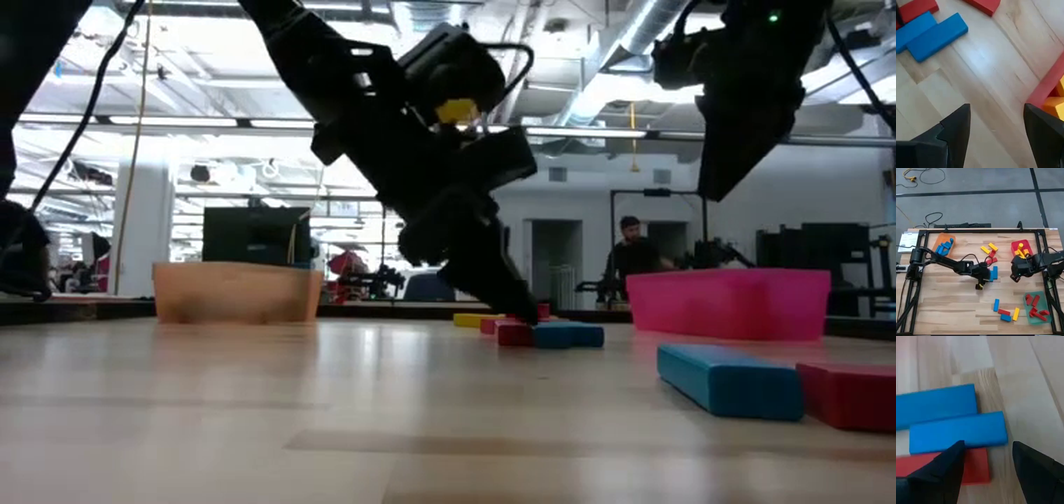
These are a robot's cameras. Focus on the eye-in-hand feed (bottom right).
the move, not forward, that aims the claw at the red block at (979, 466)? Use cm.
left 0.8; down 1.1
Report the depth value at the red block at (979, 466). Use cm. Leave out the unit.
10.7
